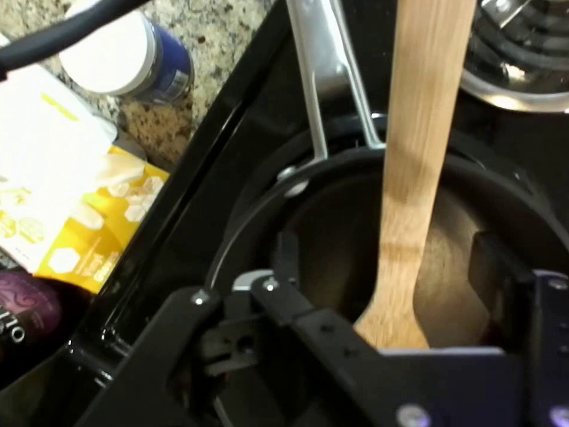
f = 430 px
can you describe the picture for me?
a black gripper is over a dark pot on a black stovetop with a wooden utensil standing in it, and there's a yellow and white package and a white-lidded container off to the left.
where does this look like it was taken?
at a kitchen stove by a speckled counter
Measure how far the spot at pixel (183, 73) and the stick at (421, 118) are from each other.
25.6 centimetres
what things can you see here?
a pot, a wooden utensil, a stove burner, a yellow and white package, a white-lidded container, a dark can or bottle, gripper jaws
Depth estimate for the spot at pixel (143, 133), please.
39.7 centimetres
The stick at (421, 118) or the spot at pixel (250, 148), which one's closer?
The stick at (421, 118)
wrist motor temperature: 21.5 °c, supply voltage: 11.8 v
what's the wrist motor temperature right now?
21.5 °c
